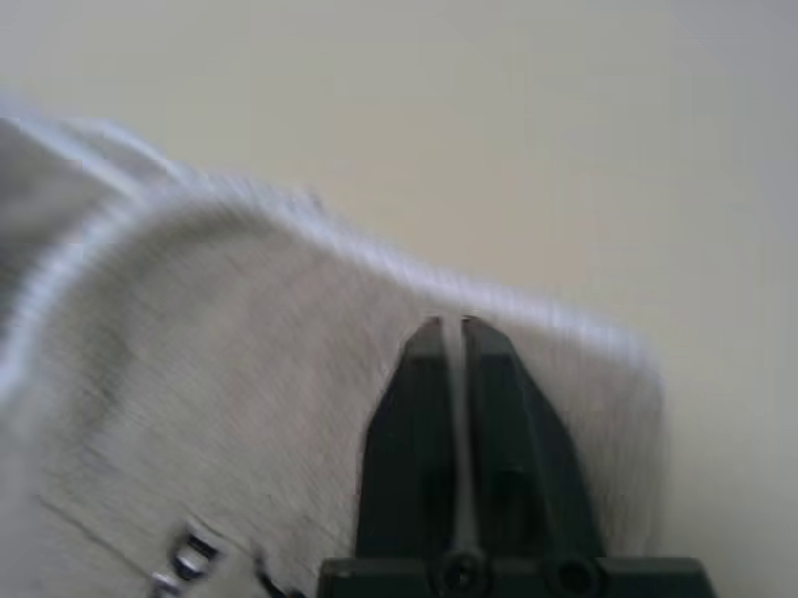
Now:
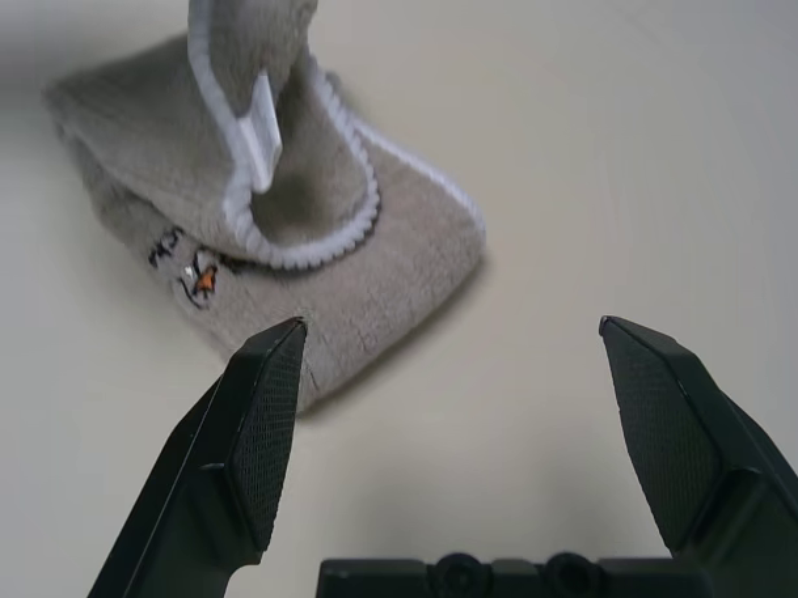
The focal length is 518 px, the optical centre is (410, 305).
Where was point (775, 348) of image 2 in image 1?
out of view
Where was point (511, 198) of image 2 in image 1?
[565, 249]
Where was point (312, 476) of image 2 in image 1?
out of view
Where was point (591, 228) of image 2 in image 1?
[703, 248]
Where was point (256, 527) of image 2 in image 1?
on the gripper
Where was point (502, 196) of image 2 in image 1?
[551, 253]
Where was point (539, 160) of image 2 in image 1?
[581, 177]
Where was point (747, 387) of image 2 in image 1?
out of view
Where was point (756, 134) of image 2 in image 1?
out of view
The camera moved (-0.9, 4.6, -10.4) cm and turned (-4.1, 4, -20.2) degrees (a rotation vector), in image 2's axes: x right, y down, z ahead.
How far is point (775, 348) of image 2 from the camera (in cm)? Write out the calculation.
Same point in image 1: out of view, so can't triangulate
Depth by eye: about 28.8 cm
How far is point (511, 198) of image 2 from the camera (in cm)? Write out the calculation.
Same point in image 1: (565, 249)
Lens distortion: small
With the camera's turn undone = (565, 249) rotated by (4.1, -4, 20.2) degrees = (544, 264)
Shift in y = 264 - 198 = 66 px
Pixels from centre = 264 - 305 = -41 px
Depth = (focal length * move down - pixels from centre * move ahead) / shift = (518 * 4.6 - (-41) * (-10.4)) / 66 = (2382.8 - 426.4) / 66 = 1956.4 / 66 = 29.6 cm
